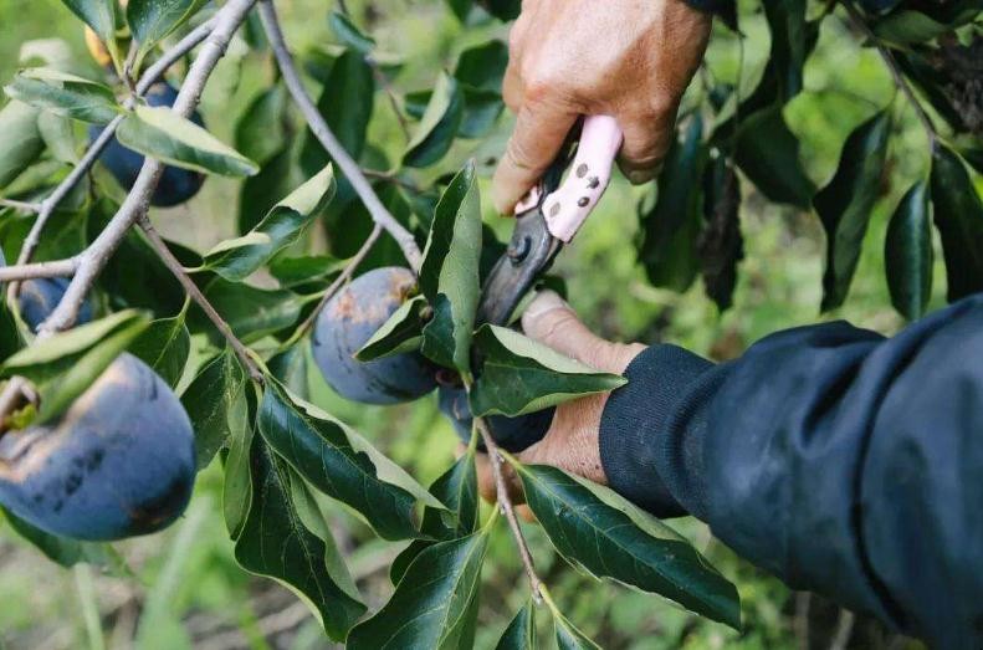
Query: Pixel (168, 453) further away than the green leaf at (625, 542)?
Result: no
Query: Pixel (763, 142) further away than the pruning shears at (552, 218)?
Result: yes
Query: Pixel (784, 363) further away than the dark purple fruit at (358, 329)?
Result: no
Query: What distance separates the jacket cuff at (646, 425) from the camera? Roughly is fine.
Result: 0.84 m
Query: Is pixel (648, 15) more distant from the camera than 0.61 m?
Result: yes
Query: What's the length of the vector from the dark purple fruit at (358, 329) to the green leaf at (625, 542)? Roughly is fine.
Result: 0.19 m
